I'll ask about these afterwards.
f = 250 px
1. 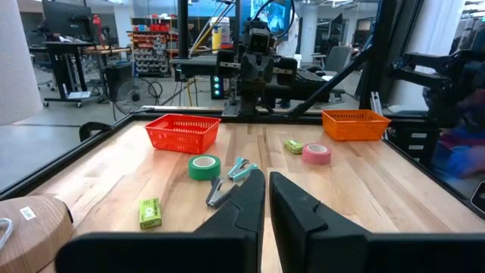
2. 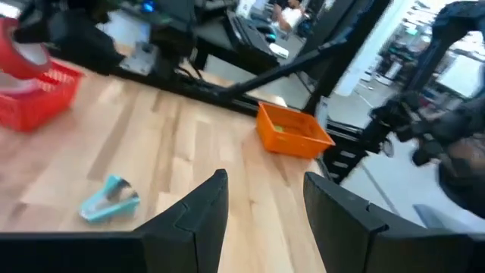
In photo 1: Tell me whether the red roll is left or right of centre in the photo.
Right.

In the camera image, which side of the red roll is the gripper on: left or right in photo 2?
Right.

